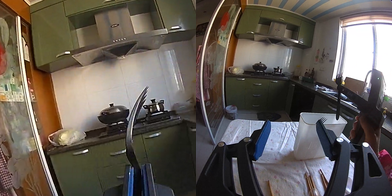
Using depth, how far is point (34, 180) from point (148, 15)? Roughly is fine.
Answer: I get 2.1 meters.
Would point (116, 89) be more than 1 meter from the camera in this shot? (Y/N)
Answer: Y
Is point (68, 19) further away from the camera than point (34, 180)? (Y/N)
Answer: Y
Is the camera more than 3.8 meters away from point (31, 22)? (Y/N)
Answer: N
